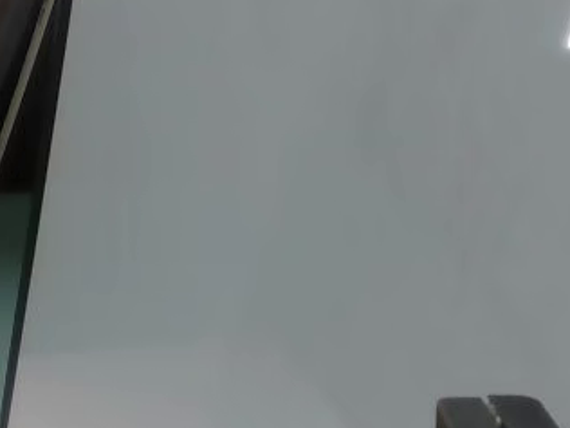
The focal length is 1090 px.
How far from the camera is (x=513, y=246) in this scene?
0.939 ft

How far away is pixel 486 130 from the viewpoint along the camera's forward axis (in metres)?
0.294

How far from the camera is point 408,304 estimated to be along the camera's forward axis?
0.331m

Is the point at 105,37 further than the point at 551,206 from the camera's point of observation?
Yes

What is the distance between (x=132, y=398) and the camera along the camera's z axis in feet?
1.857

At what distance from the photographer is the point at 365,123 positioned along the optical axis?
1.138ft

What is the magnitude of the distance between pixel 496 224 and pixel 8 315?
1.875 metres

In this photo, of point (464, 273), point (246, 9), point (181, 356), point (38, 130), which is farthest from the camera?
point (38, 130)

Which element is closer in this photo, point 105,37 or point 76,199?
point 105,37

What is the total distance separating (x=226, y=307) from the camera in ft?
1.478

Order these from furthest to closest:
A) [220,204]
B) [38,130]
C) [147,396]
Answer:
1. [38,130]
2. [147,396]
3. [220,204]

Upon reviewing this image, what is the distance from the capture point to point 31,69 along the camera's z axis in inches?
88.00

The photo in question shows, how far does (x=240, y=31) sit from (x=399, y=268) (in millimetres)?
136

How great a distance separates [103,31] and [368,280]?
0.920 ft

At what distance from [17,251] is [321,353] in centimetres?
193.0

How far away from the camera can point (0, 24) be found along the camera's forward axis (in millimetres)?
2029

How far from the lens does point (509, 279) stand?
0.946 ft

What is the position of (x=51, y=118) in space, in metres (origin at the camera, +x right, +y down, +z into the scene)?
(-0.146, -0.060, 0.677)

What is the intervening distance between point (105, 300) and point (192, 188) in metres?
0.147

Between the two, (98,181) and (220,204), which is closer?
(220,204)

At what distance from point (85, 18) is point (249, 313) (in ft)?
0.792

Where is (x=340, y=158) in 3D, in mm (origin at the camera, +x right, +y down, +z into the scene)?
(18, -18, 362)

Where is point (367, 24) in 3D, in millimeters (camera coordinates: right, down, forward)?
(25, -58, 343)
